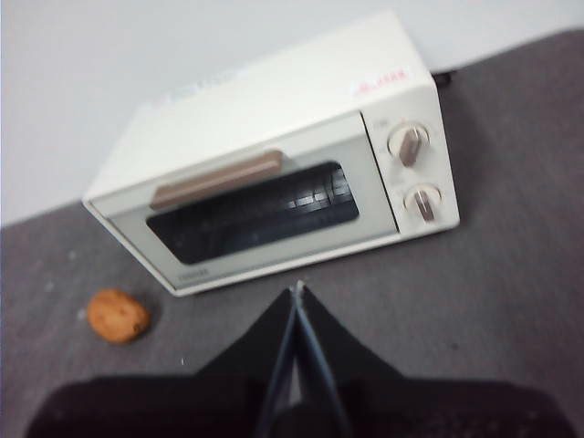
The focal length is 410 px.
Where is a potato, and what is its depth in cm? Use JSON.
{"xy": [119, 318], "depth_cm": 51.1}
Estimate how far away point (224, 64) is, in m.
0.72
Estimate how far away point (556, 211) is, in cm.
44.5
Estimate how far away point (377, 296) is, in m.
0.45
